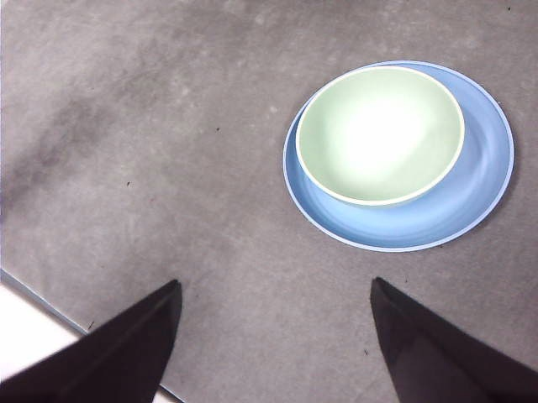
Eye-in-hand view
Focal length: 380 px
[request] Distance of the bowl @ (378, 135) from the gripper fingertips? Tell me briefly.
[reply] About 29.8 centimetres.
[request] Distance of the plate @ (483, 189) from the gripper fingertips? Tell me briefly.
[reply] About 27.4 centimetres.
